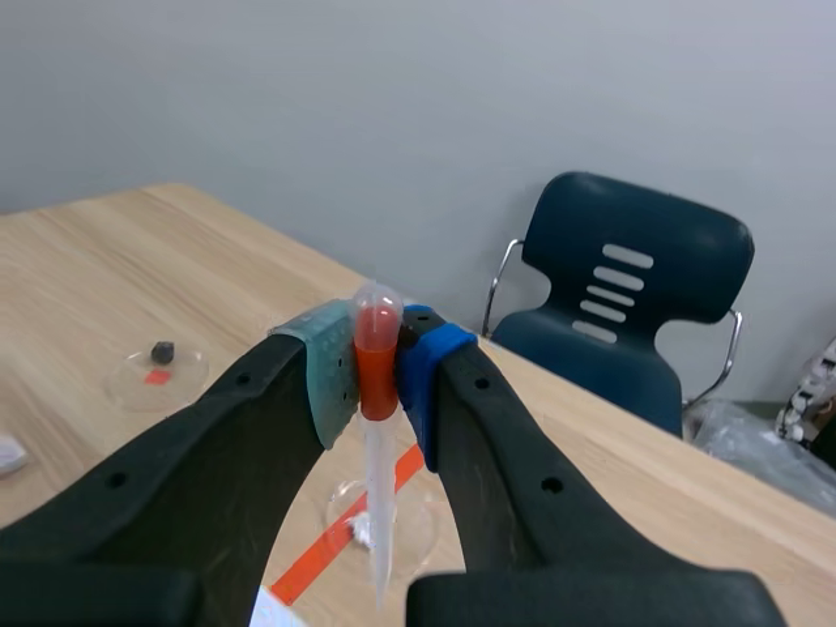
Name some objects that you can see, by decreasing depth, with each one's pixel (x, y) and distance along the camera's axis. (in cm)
clear plastic bag: [724, 430]; 149.6 cm
dark blue chair: [621, 260]; 110.5 cm
clear petri dish: [140, 383]; 49.4 cm
clear petri dish: [416, 521]; 41.9 cm
white object: [359, 524]; 39.5 cm

